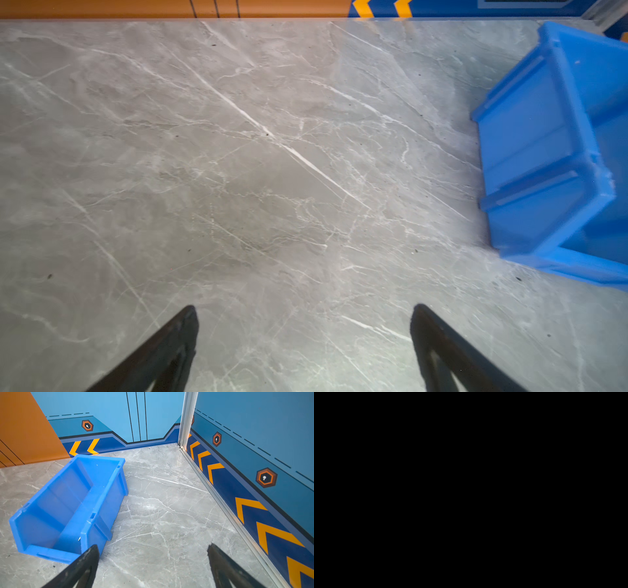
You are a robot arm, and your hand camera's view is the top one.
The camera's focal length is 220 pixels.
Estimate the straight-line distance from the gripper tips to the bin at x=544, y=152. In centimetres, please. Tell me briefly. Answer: Distance from the claw tips to the bin at x=544, y=152 is estimated at 27.7 cm.
